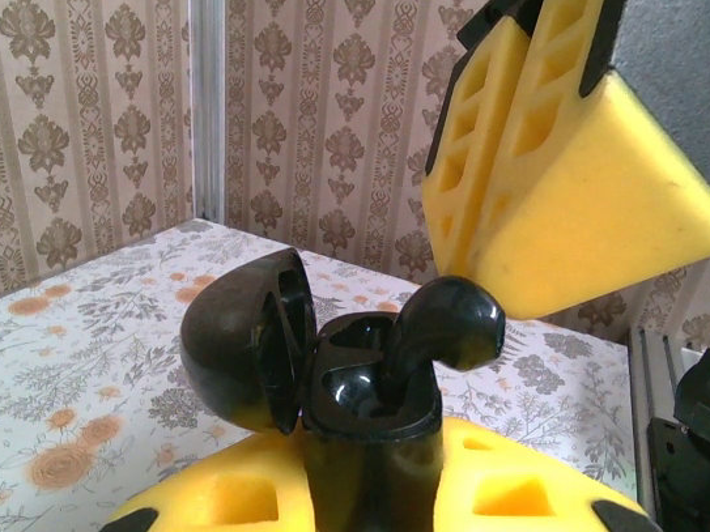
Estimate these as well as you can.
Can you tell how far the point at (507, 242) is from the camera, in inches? Looks like 3.2 in.
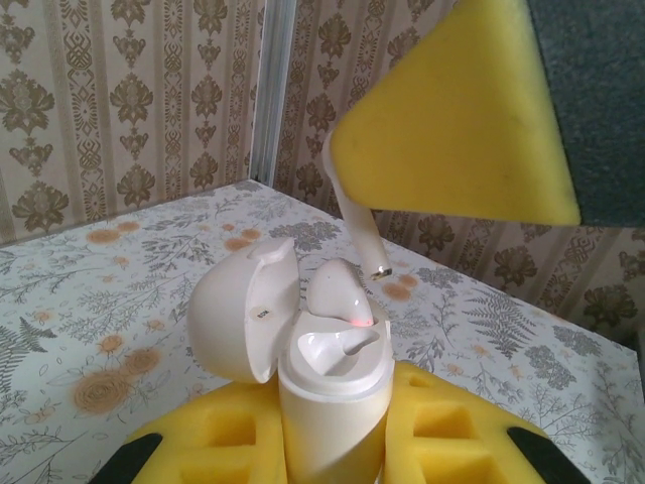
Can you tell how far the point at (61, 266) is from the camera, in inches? Looks like 18.2 in.
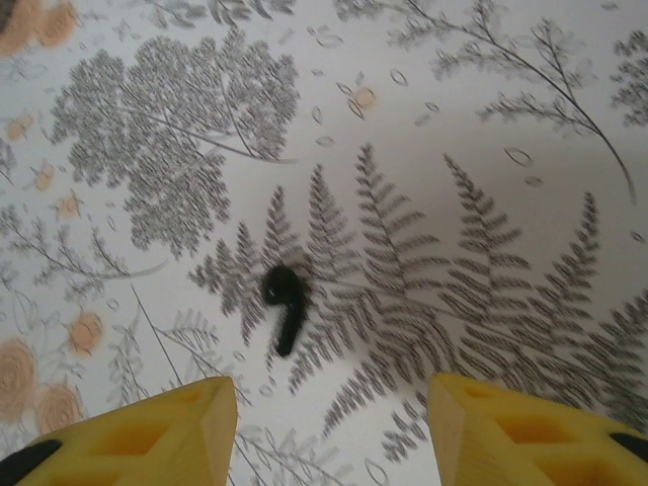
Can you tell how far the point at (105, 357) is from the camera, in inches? Looks like 6.9 in.
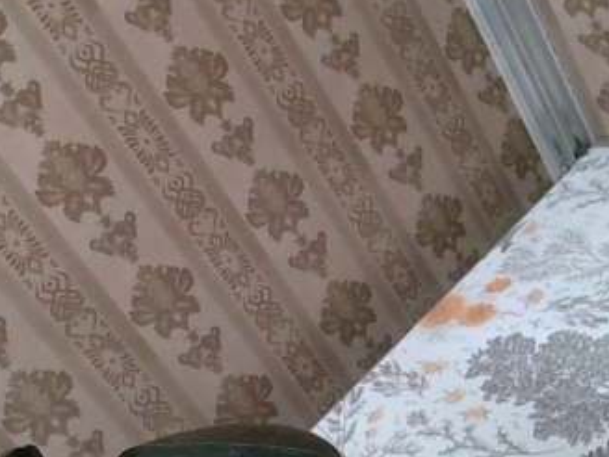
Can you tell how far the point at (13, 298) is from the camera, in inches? Looks like 22.6 in.
